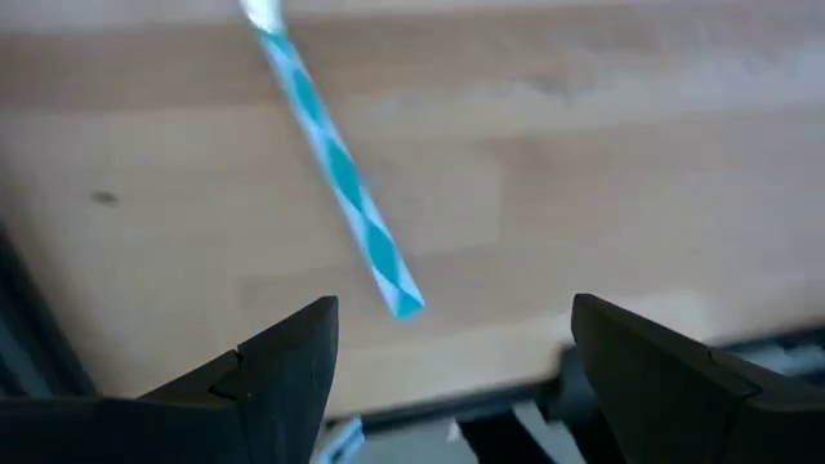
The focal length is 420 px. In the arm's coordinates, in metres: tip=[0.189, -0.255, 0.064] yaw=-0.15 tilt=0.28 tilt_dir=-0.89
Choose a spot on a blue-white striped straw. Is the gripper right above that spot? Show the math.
Blue-white striped straw: at (338, 168)
Going straight down, the gripper lands at: (402, 191)
Offset right in the image: about -0.025 m
Offset up in the image: about 0.014 m
Image right, in the arm's axes = (cos(yaw), sin(yaw)) = (cos(-0.15), sin(-0.15)) = (0.989, -0.149)
Image up, in the arm's axes = (-sin(yaw), cos(yaw)) = (0.149, 0.989)
Move = offset right * image right + offset up * image up = -0.025 * (0.989, -0.149) + 0.014 * (0.149, 0.989) = (-0.023, 0.018) m
New position = tip + move = (0.189, -0.255) + (-0.023, 0.018) = (0.166, -0.237) m
Length of the move = sqrt((-0.023)^2 + 0.018^2) = 0.029 m
Lined up (within 0.02 m)? 0.029 >= 0.02, so no
